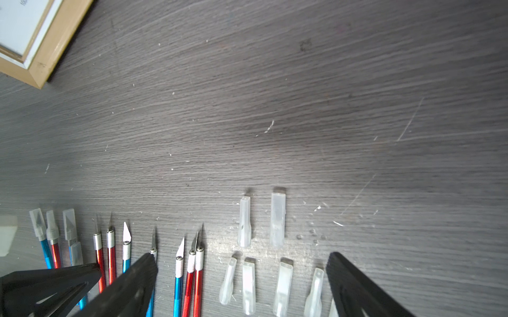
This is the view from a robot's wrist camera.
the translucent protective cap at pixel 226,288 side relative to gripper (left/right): left
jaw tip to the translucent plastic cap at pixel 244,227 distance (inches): 2.5
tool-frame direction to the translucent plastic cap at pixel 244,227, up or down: down
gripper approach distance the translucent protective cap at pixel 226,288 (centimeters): 4.1
